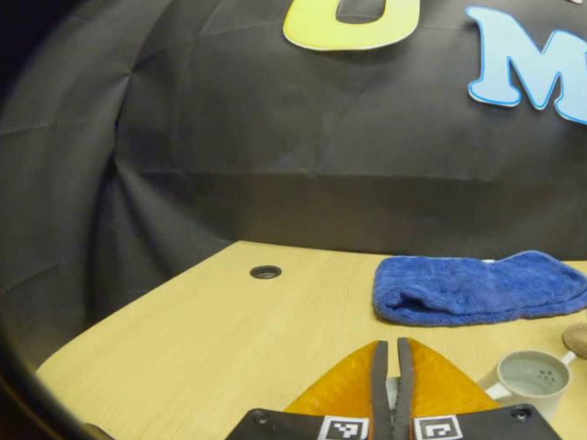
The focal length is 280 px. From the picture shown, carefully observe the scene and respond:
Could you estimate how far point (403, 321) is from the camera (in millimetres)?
313

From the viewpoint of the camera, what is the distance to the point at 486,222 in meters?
0.480

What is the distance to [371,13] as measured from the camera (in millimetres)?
449

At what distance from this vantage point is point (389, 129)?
1.642 ft

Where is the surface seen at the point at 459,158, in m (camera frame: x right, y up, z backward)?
(0.326, 0.147, -0.467)

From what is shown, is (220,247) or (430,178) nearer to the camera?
(430,178)

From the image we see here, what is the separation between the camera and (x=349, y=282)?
1.514 ft

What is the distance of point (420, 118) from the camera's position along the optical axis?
0.475m

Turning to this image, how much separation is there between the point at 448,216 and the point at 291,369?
1.505 ft

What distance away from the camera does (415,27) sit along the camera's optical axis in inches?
16.61

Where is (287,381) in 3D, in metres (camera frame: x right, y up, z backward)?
(-0.021, -0.178, -0.233)

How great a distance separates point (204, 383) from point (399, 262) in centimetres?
38.4

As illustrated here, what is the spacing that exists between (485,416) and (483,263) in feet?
1.466

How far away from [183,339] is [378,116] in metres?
0.549

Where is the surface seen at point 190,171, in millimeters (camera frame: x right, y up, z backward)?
(-268, 132, -652)

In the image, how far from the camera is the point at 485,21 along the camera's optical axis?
0.364 m

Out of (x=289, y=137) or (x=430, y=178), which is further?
(x=289, y=137)

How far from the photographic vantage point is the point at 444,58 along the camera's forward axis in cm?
42.7

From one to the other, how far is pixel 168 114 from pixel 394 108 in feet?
1.897

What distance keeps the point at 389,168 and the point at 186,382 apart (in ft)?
1.728
